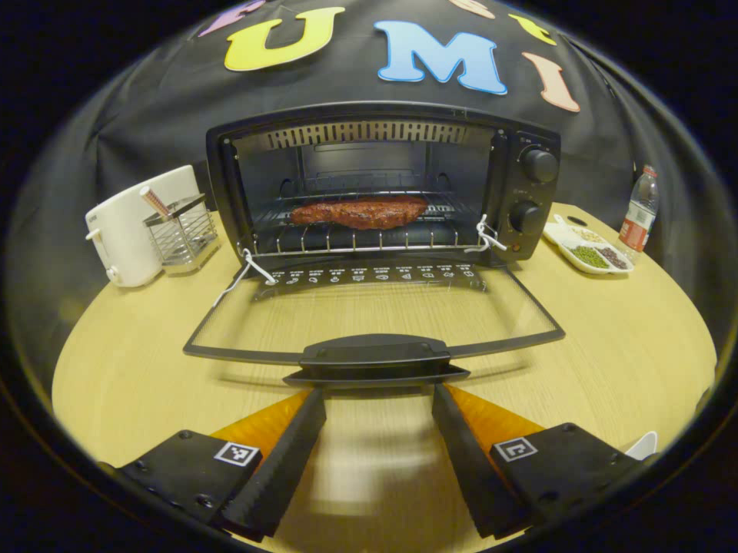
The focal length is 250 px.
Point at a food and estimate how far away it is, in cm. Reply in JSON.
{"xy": [360, 211], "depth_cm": 22.2}
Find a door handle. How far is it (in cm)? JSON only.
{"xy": [375, 357], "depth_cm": 13.8}
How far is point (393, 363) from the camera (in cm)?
13.4
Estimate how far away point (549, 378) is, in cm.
15.4
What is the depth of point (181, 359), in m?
0.183
